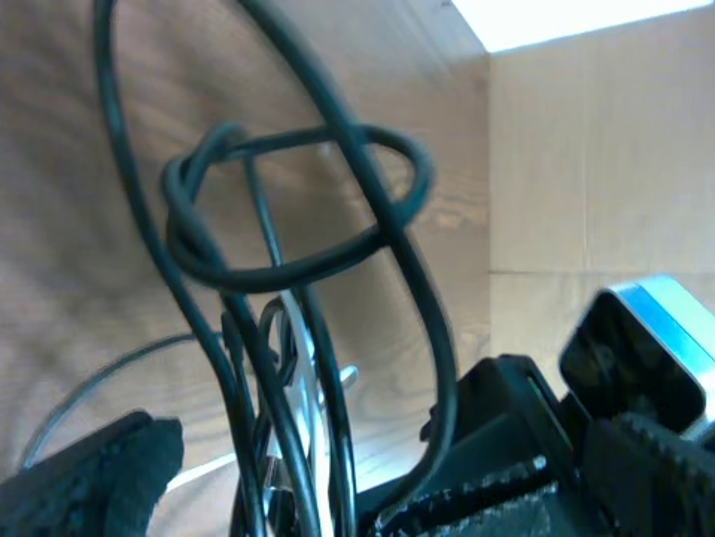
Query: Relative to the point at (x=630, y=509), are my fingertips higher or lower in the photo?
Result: higher
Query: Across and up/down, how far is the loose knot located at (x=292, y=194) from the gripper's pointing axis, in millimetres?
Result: left by 77 mm, down by 47 mm
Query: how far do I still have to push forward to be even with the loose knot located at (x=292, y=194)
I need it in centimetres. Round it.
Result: 31 cm
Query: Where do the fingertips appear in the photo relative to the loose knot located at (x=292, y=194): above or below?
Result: below
